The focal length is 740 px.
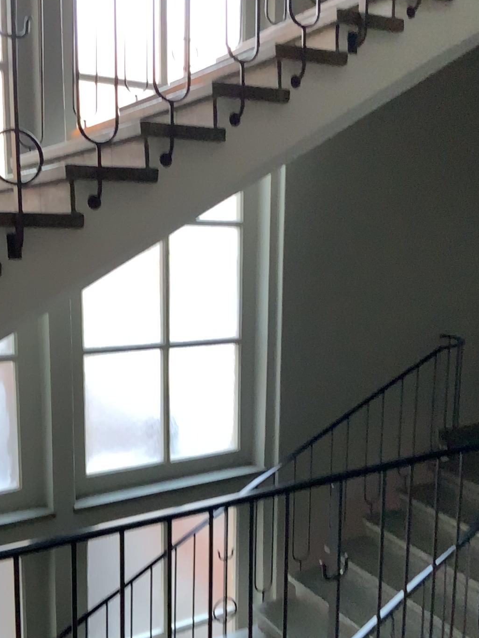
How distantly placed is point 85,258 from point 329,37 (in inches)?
53.7

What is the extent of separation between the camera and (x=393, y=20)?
3.28 m

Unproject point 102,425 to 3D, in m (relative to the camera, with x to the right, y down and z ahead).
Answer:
(-0.92, 0.72, 4.96)

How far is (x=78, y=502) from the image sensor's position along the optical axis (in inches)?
189

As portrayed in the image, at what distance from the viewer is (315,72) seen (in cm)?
314

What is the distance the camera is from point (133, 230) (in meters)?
2.76

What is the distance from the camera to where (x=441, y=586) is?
4068 millimetres

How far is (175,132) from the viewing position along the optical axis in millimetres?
2842

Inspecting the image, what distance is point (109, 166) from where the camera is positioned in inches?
111

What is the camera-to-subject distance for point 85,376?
15.8ft

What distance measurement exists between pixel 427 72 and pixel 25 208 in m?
1.93

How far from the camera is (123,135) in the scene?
9.21 ft

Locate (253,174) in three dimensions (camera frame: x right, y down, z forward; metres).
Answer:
(0.05, -0.58, 3.03)

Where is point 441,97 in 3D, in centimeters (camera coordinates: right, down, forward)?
(106, -116, 398)
